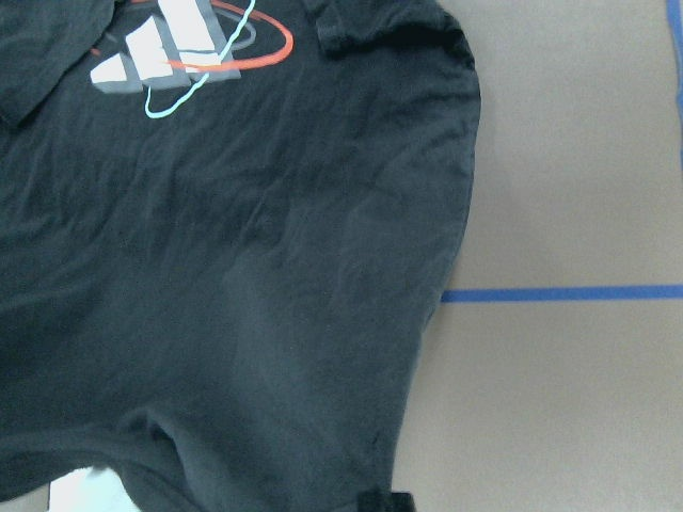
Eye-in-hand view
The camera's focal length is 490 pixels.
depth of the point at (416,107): 41.0 centimetres.
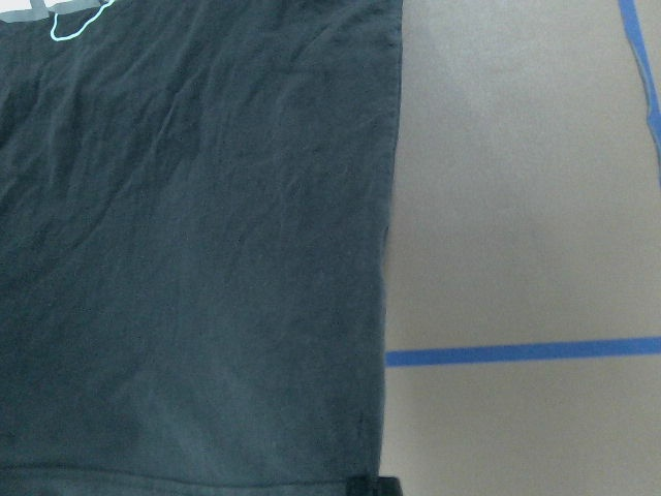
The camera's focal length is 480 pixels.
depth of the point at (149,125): 37.0 centimetres.
